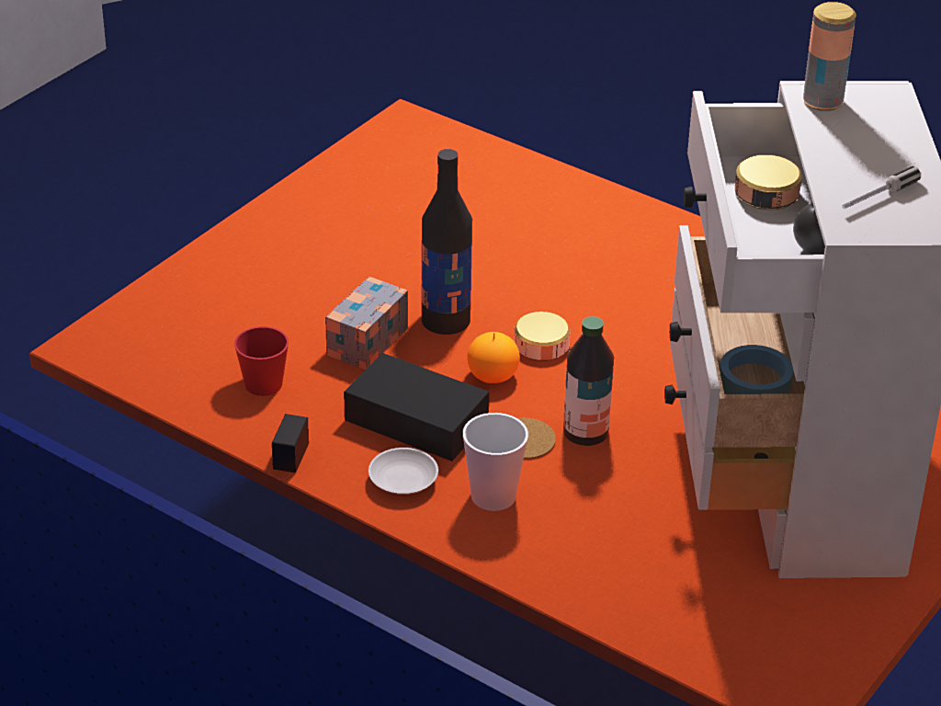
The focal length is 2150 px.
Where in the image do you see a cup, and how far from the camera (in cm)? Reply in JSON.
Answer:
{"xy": [262, 358], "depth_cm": 310.7}

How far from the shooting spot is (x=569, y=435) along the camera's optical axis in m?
3.089

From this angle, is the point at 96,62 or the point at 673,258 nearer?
the point at 673,258

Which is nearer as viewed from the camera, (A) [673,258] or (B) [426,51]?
(A) [673,258]

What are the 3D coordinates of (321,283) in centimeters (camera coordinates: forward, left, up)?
(338.8, 23.5, 10.9)

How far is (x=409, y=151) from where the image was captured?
3.699 m

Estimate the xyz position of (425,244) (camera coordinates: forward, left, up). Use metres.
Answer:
(3.205, 0.066, 0.162)

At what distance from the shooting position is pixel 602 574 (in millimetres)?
2875

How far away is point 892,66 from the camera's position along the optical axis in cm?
577.6

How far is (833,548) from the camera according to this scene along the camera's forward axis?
9.331 ft

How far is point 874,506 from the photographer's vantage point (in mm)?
2801

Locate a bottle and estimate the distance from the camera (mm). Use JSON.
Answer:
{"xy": [447, 253], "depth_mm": 3195}

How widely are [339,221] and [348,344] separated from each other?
384mm

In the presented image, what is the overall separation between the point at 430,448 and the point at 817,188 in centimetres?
72.2

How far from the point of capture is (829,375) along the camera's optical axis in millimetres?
2665

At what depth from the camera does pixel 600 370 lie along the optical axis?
300.4 centimetres

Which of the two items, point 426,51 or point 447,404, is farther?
point 426,51

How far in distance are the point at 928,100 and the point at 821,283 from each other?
3.210 metres

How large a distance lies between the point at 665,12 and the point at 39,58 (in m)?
1.724
